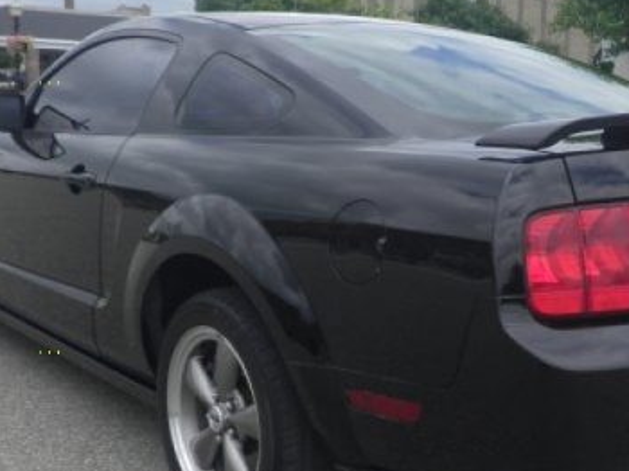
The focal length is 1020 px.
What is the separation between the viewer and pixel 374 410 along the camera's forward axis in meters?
2.36

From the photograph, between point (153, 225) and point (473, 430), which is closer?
point (473, 430)

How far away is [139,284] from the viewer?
3.19m

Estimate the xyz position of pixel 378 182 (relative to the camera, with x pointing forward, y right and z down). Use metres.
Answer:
(2.43, 0.15, -0.13)

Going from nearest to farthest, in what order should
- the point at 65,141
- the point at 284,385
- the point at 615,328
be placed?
1. the point at 615,328
2. the point at 284,385
3. the point at 65,141

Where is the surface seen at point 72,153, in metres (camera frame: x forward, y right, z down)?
(3.82, -0.88, -0.30)

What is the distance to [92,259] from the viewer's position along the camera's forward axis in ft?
11.7

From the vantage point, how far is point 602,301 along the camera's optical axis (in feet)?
7.04

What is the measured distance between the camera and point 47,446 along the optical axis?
363 centimetres

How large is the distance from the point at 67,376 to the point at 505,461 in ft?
8.99

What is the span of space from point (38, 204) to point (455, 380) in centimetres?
232

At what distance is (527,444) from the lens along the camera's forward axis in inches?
82.7

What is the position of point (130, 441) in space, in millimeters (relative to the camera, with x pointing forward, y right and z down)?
(3693, -653, 735)

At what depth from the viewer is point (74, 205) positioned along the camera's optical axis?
3728mm

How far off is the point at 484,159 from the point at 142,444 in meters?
1.94

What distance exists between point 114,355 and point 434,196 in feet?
5.31

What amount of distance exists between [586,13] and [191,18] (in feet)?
98.0

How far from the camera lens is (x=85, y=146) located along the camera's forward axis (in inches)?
148

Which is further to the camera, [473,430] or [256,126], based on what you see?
[256,126]

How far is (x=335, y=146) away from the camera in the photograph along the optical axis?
2681 millimetres

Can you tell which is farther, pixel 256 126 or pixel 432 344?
pixel 256 126

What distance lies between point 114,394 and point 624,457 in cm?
257

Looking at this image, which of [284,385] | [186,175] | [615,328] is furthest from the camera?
[186,175]
